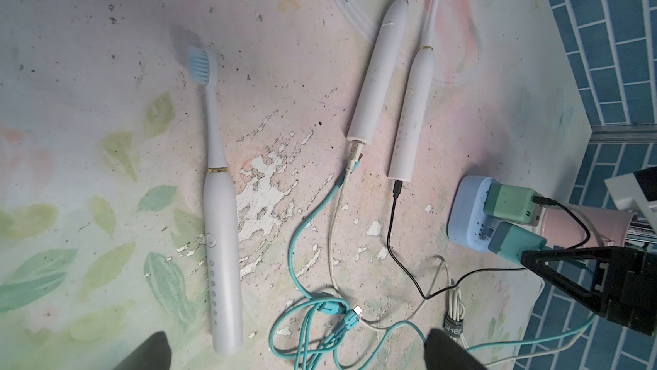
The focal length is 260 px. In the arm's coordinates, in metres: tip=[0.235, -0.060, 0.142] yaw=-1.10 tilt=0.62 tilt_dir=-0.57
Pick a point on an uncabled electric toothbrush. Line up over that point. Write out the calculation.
Uncabled electric toothbrush: pixel (221, 260)
Spot straight below the gripper: (216, 238)
Gap right in the image ≈ 0.003 m
Gap up in the image ≈ -0.016 m
Image right, in the arm's axes = (cos(yaw), sin(yaw)) = (cos(-1.10), sin(-1.10)) = (0.454, -0.891)
Image up, in the arm's axes = (-sin(yaw), cos(yaw)) = (0.891, 0.454)
Move = gap right * image right + gap up * image up = 0.003 * (0.454, -0.891) + (-0.016) * (0.891, 0.454) = (-0.013, -0.010) m
Target = tip + move = (0.235, -0.060) + (-0.013, -0.010) = (0.222, -0.070) m
Length of the move = sqrt((-0.013)^2 + (-0.010)^2) = 0.016 m
Lined up already (within 0.02 m)? 0.016 < 0.02, so yes
